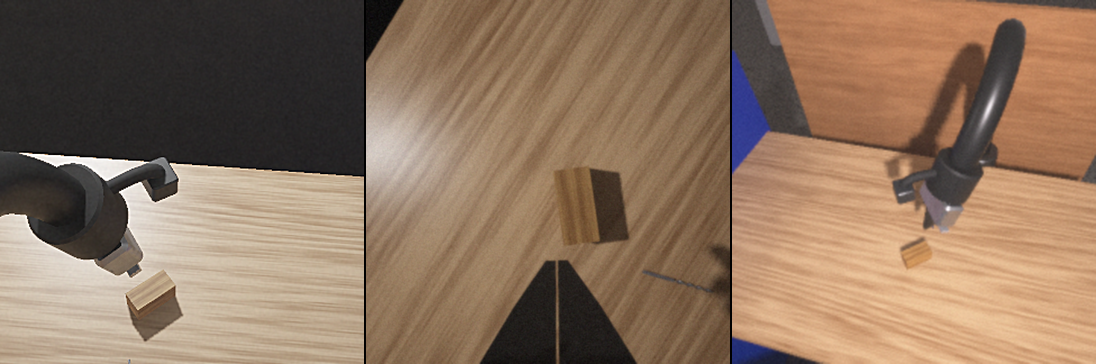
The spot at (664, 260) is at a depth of 21.4 cm.
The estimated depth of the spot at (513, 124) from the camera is 22.3 cm.
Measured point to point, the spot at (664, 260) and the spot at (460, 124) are 20.8 cm apart.
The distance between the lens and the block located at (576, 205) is 19.0 cm.
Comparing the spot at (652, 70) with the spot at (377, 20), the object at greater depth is the spot at (377, 20).
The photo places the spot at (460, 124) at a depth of 22.7 cm.
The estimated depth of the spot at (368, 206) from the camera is 23.4 cm.
